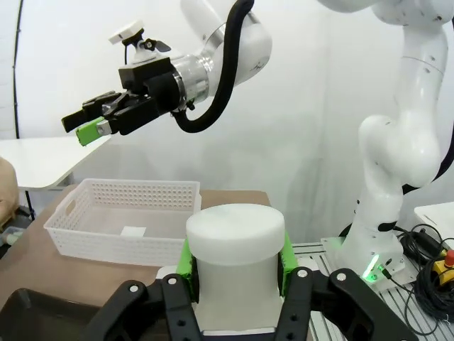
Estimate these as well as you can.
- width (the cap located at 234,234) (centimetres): 5
